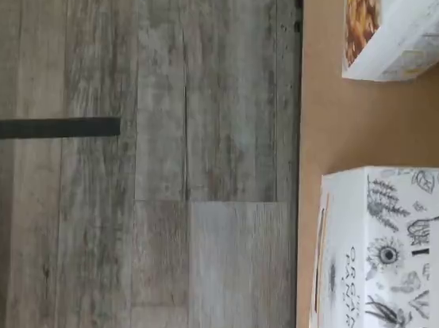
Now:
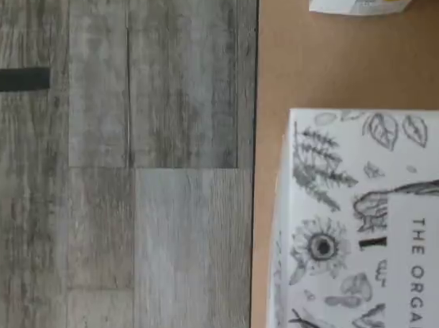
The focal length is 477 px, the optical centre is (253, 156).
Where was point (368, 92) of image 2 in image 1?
[390, 141]
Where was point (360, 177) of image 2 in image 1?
[411, 210]
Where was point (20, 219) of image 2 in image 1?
[91, 245]
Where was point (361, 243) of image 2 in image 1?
[413, 252]
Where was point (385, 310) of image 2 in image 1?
[429, 294]
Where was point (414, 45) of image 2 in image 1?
[426, 105]
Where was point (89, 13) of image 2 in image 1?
[154, 73]
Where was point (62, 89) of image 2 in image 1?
[130, 135]
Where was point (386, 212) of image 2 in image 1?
[428, 233]
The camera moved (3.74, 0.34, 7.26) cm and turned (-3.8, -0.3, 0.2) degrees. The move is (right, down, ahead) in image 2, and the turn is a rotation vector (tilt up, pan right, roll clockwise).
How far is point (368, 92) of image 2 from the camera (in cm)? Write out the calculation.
Same point in image 1: (390, 141)
Lens distortion: small
Corrected for the turn = (390, 141) rotated by (3.8, 0.3, -0.2) degrees = (393, 109)
Parallax in x = 393 - 368 = 25 px
Pixels from centre = 393 - 253 = 140 px
Depth = (focal length · move right - pixels from centre · move ahead) / parallax = (477 · 3.74 - 140 · 7.26) / 25 = (1783.98 - 1016.4) / 25 = 767.58 / 25 = 30.7 cm
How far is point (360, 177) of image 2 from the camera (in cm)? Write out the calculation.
Same point in image 1: (411, 210)
Lens distortion: small
Corrected for the turn = (411, 210) rotated by (3.8, 0.3, -0.2) degrees = (413, 178)
Parallax in x = 413 - 360 = 53 px
Pixels from centre = 413 - 253 = 160 px
Depth = (focal length · move right - pixels from centre · move ahead) / parallax = (477 · 3.74 - 160 · 7.26) / 53 = (1783.98 - 1161.6) / 53 = 622.38 / 53 = 11.7 cm
